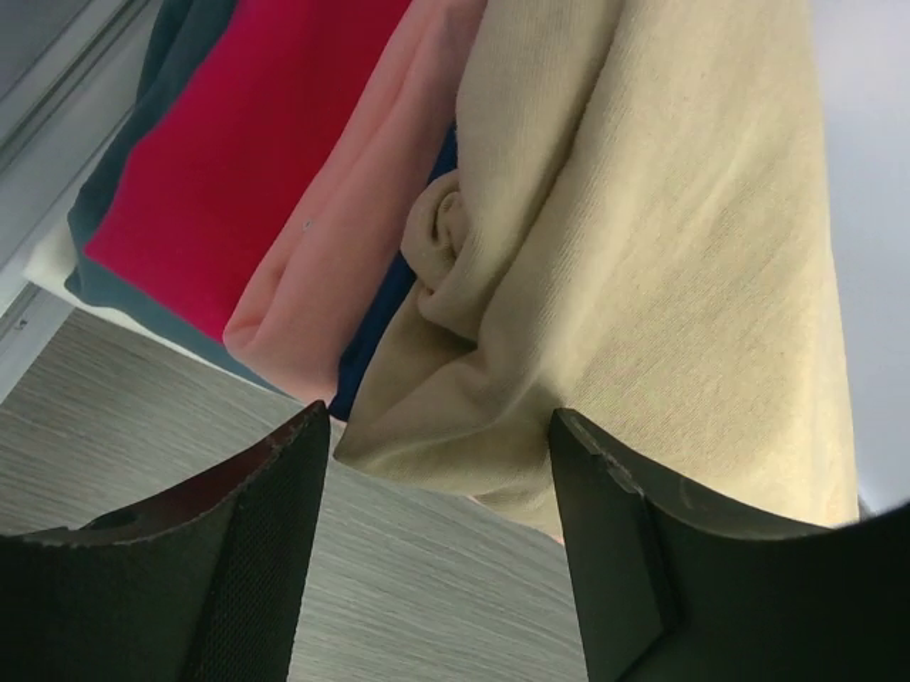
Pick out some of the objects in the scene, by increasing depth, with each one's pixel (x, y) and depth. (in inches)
1. navy blue cloth: [398, 280]; 6.0 in
2. pink cloth: [295, 318]; 6.2 in
3. red cloth: [202, 199]; 6.4 in
4. teal cloth: [184, 33]; 7.2 in
5. white cloth: [50, 263]; 8.1 in

